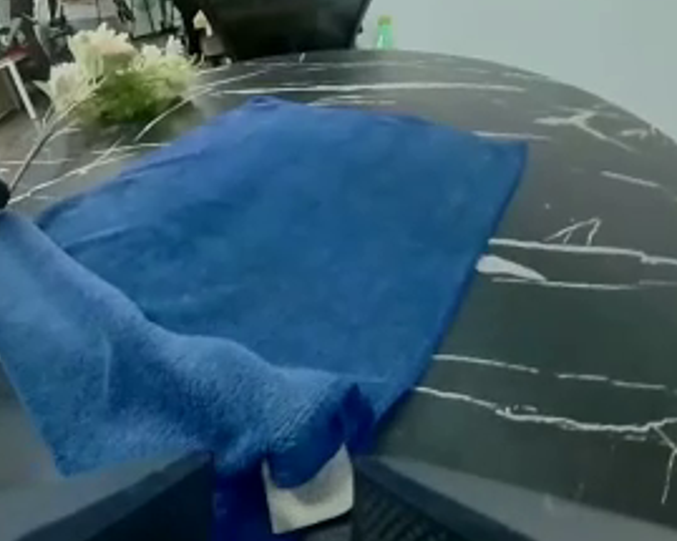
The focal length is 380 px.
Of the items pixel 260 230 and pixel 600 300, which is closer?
pixel 600 300

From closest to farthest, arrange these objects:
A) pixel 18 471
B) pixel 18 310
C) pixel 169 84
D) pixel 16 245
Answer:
pixel 18 471
pixel 18 310
pixel 16 245
pixel 169 84

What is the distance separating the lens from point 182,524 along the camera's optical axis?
3.31 inches

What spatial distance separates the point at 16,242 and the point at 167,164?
0.141 m

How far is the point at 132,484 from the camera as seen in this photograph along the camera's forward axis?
75 millimetres

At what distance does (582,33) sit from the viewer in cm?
67.1

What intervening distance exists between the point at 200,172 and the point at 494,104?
299 mm

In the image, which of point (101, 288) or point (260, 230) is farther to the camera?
point (260, 230)

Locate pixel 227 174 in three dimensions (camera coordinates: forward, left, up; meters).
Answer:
(0.276, 0.083, 0.074)

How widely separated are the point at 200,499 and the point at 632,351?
0.183 m

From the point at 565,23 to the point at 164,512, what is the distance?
3.371 ft

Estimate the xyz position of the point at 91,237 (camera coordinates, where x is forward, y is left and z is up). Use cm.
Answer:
(22.8, 16.9, 2.3)

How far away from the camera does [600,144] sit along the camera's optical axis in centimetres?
29.7

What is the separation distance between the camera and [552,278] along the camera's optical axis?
18.6 cm

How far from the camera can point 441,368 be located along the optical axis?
15.1 centimetres

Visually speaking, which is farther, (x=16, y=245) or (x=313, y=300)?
(x=16, y=245)

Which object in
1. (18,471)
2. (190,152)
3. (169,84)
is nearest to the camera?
(18,471)

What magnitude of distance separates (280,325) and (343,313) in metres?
0.029

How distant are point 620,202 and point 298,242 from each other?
0.220 metres

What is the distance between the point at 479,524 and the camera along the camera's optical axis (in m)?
0.065

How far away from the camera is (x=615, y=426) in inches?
4.98

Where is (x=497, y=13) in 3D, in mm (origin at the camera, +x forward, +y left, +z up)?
(888, -440, 682)

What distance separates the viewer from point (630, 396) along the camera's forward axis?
0.135 m
